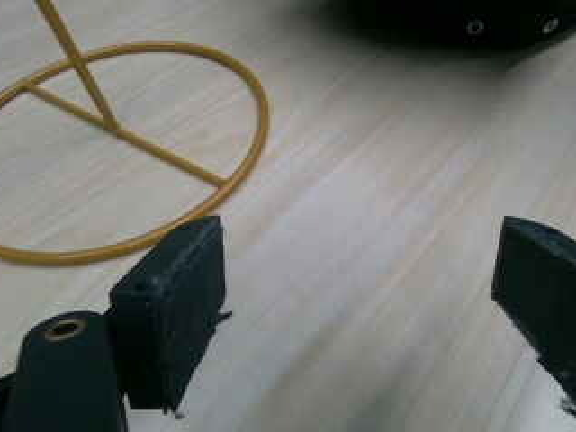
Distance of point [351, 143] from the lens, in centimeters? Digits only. 19.5
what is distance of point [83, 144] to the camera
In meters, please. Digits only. 0.210
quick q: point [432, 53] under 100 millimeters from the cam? no
